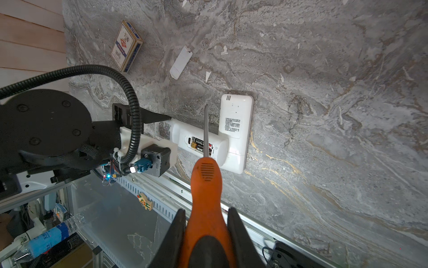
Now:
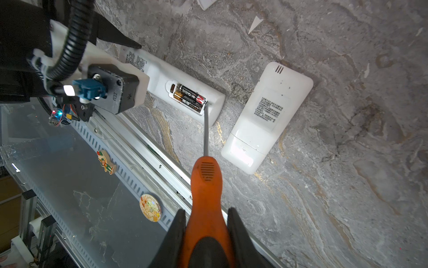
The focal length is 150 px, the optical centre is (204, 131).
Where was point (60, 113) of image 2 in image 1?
[108, 175]
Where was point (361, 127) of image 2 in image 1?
[297, 113]
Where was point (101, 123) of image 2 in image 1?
[136, 174]
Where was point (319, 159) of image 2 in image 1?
[282, 145]
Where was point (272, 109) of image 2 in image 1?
[234, 123]
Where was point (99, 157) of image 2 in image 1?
[139, 199]
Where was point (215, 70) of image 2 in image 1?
[195, 111]
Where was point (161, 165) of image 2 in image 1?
[182, 190]
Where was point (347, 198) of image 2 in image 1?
[315, 167]
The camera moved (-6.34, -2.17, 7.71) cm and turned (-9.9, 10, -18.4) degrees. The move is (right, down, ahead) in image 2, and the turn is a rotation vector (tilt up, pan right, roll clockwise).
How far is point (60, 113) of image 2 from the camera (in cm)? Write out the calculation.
Same point in image 1: (108, 175)
Lens distortion: small
With the camera's turn undone = (108, 175) rotated by (9.9, -10, 18.4) degrees = (62, 112)
Disparity in x = 62 − 60 = 2 px, too small to triangulate
Depth ≈ 35.9 cm
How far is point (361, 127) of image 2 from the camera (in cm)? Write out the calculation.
Same point in image 1: (297, 113)
Lens distortion: small
With the camera's turn undone = (297, 113) rotated by (9.9, -10, 18.4) degrees = (270, 114)
Disparity in x = 270 − 361 = -91 px
Pixels from centre = 270 − 204 = 66 px
Depth = (focal length × move right − pixels from centre × move ahead) / disparity = (150 × (-6.34) − 66 × 7.71) / (-91) = (-951 − 508.86) / (-91) = -1459.86 / (-91) = 16.0 cm
